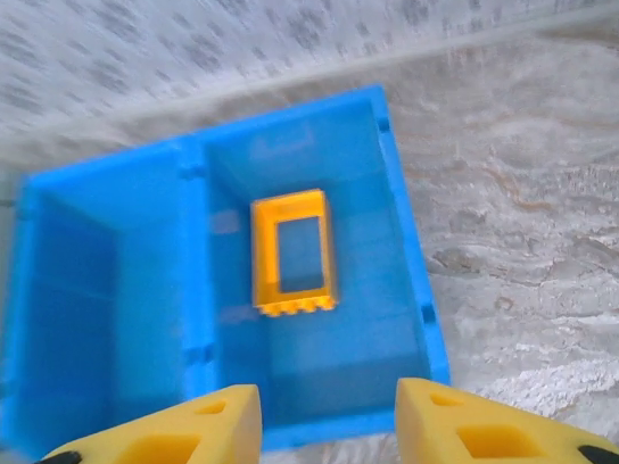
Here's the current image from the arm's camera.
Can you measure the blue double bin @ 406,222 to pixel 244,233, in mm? 155mm
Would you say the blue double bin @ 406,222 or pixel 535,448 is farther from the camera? the blue double bin @ 406,222
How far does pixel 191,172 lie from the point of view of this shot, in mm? 337mm
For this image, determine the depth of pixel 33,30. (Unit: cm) 44.0cm
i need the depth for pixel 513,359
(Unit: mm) 342mm
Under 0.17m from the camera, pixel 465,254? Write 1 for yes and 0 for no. 0
